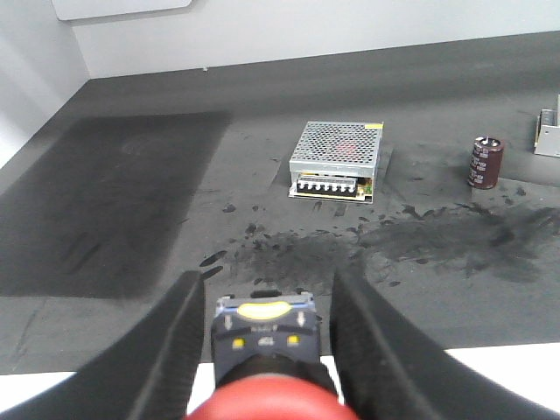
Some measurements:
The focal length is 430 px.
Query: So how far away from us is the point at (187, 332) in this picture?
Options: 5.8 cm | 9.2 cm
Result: 9.2 cm
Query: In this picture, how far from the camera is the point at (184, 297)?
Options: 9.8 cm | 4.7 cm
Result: 9.8 cm
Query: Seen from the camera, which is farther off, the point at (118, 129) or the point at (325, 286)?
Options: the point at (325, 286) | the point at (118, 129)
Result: the point at (118, 129)
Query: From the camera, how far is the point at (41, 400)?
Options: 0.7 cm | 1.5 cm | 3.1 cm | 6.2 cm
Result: 6.2 cm
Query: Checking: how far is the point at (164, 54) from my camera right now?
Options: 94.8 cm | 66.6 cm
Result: 94.8 cm
